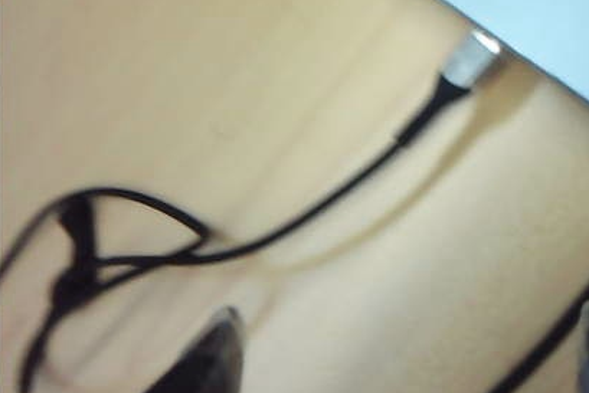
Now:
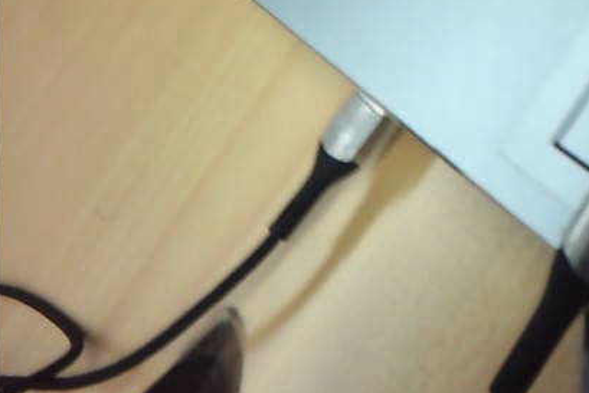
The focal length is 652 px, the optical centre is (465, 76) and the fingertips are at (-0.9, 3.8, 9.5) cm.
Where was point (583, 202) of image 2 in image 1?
out of view
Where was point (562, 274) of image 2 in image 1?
out of view
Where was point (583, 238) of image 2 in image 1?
out of view
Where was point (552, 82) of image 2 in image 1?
out of view
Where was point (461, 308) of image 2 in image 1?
[557, 203]
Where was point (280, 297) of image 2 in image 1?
[394, 197]
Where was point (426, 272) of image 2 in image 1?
[527, 176]
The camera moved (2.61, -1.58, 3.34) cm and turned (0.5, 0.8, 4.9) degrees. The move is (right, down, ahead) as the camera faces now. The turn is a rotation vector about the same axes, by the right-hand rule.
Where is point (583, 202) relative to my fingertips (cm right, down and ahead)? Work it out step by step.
Same point in image 1: out of view, so can't triangulate
Depth ~ 10.3 cm
Right of the camera = (x - centre x) * depth / focal length = (583 - 465) * 10.3 / 652 = 1.9 cm
Down from the camera = (y - centre y) * depth / focal length = (202 - 76) * 10.3 / 652 = 2.0 cm
From the fingertips = (right, down, depth) - fingertips = (1.9, 2.0, 10.3) - (-0.9, 3.8, 9.5) = (2.8, -1.8, 0.8) cm
Between the fingers? no
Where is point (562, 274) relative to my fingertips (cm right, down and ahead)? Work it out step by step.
Same point in image 1: out of view, so can't triangulate
Depth ~ 10.1 cm
Right of the camera = (x - centre x) * depth / focal length = (562 - 465) * 10.1 / 652 = 1.5 cm
Down from the camera = (y - centre y) * depth / focal length = (274 - 76) * 10.1 / 652 = 3.1 cm
From the fingertips = (right, down, depth) - fingertips = (1.5, 3.1, 10.1) - (-0.9, 3.8, 9.5) = (2.4, -0.7, 0.6) cm
Between the fingers? maybe
